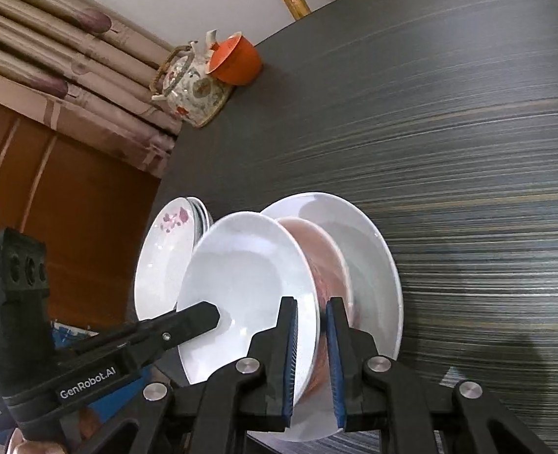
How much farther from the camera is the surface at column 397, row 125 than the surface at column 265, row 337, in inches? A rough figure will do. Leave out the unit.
5

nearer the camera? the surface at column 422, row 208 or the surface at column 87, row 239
surface at column 422, row 208

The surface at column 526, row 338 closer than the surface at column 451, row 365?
Yes

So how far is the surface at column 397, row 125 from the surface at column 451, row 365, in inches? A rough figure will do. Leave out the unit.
7

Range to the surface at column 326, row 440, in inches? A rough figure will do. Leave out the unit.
7

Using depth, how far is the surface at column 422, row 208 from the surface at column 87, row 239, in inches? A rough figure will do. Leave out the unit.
42

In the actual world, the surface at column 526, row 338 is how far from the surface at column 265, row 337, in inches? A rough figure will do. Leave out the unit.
6

